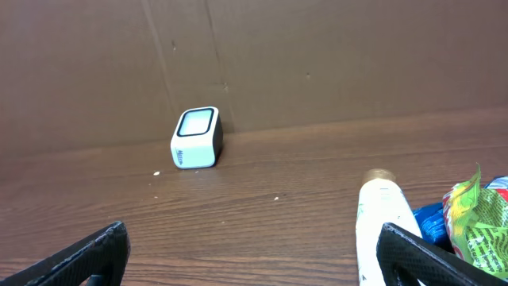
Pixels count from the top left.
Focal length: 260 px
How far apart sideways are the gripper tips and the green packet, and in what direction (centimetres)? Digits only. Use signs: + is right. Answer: 19.6
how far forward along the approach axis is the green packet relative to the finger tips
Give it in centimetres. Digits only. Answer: 11.0
